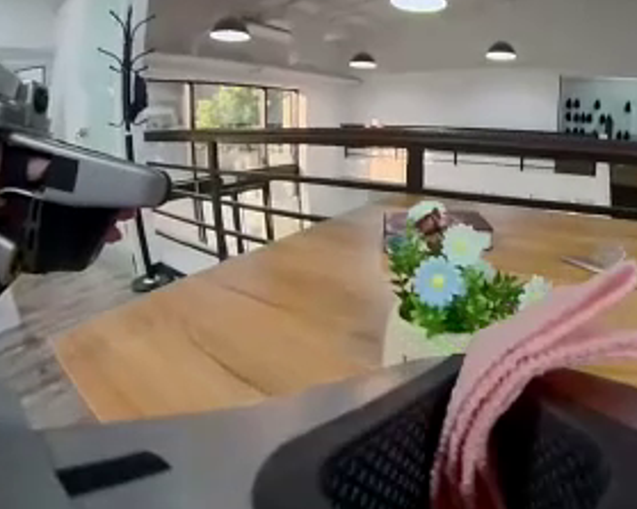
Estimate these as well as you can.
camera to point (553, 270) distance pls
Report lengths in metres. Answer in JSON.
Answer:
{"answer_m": 0.515}
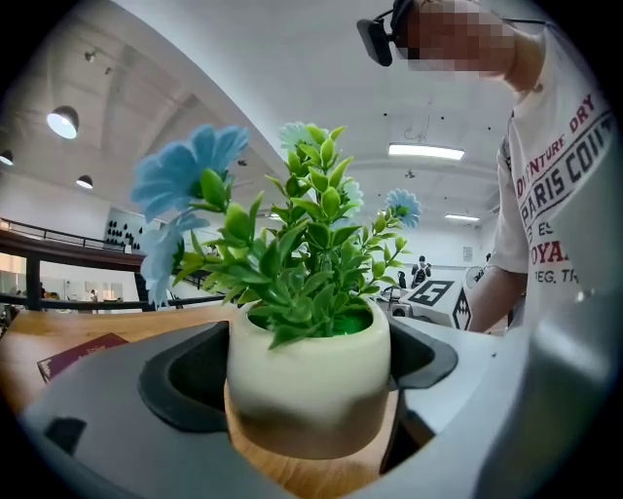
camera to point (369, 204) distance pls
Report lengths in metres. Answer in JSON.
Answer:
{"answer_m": 4.299}
